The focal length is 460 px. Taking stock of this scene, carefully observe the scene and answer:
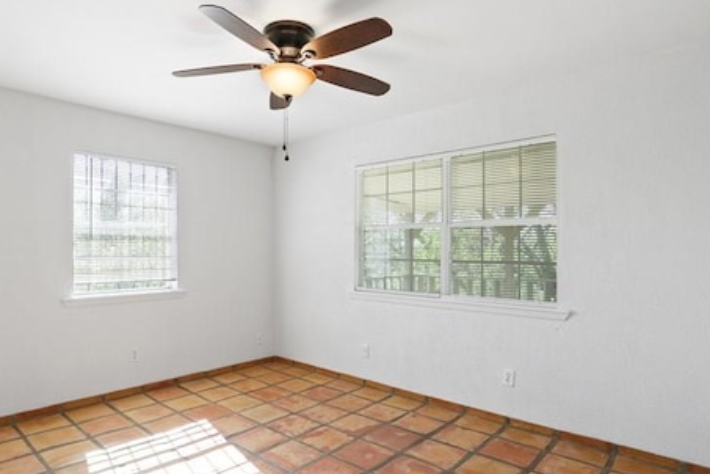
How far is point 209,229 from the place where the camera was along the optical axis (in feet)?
14.9

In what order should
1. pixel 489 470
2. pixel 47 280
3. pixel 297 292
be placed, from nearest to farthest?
1. pixel 489 470
2. pixel 47 280
3. pixel 297 292

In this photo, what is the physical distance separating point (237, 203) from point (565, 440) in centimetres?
355

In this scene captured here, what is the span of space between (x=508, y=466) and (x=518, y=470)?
0.06 metres

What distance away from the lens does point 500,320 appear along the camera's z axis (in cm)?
352

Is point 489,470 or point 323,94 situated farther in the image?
point 323,94

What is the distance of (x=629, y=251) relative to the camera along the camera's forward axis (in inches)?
119

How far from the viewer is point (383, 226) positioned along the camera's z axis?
4.34m

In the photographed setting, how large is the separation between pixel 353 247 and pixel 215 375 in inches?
74.0

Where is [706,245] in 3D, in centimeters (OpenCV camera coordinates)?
(197, 5, 277)

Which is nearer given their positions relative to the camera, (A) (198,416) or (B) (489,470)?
(B) (489,470)

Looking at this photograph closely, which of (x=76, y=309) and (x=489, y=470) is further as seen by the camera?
(x=76, y=309)

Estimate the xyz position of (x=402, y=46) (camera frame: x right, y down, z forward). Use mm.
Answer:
(261, -1096, 2727)

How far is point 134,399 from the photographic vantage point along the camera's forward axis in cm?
375

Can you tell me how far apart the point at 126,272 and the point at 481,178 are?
3109 mm

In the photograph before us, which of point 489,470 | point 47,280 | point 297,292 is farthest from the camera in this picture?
point 297,292

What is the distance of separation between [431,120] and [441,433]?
245cm

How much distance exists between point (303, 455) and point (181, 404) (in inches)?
55.0

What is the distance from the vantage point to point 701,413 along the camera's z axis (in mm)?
2772

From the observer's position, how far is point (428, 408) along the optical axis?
3747 mm

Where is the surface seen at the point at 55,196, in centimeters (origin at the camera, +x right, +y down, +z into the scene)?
(-234, -31, 343)

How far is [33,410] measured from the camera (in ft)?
10.7

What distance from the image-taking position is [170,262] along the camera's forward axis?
14.0ft
